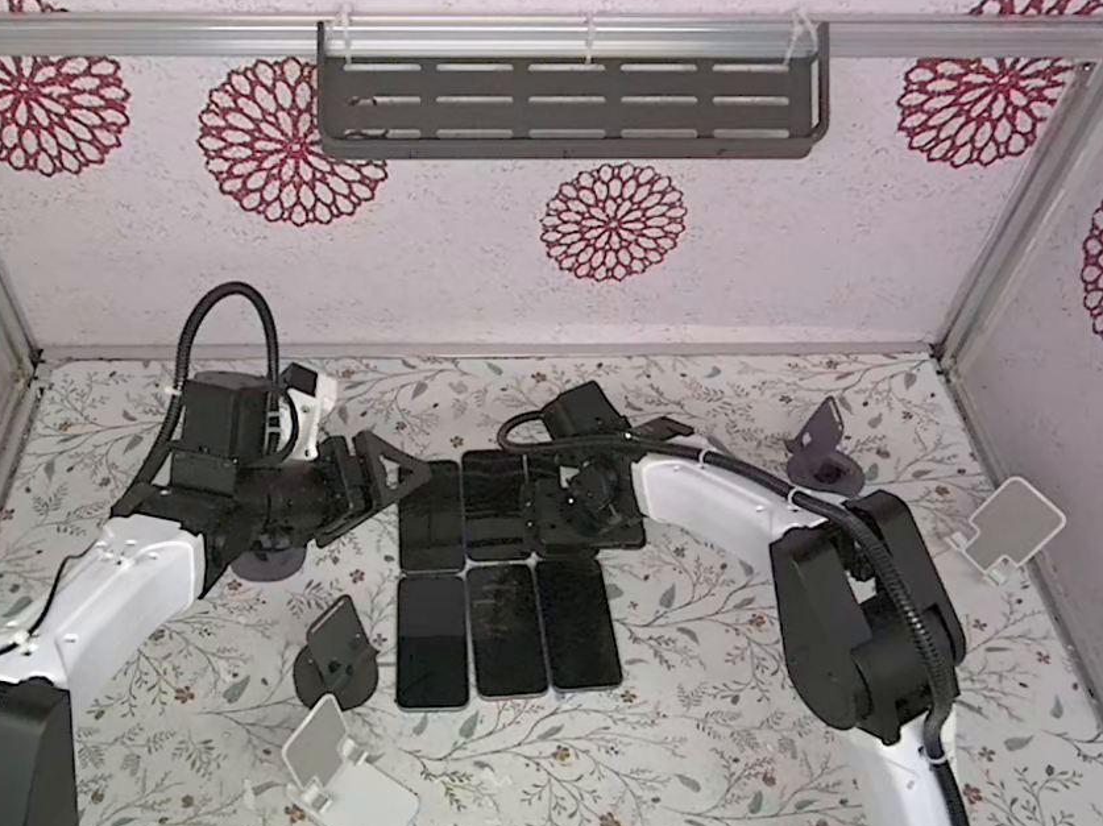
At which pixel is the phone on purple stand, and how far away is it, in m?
(430, 528), 1.080 m
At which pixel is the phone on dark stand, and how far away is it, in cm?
(431, 605), 100.1 cm
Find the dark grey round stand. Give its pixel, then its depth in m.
(340, 660), 0.910 m
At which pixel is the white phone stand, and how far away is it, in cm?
(373, 808), 87.4 cm
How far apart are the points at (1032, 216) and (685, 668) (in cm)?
64.9
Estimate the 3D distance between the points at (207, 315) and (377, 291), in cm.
49.4
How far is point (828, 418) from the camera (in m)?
1.051
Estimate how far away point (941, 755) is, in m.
0.620
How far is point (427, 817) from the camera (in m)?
0.874
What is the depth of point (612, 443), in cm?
80.2
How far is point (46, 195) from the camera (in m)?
1.101
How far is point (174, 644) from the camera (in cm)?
98.1
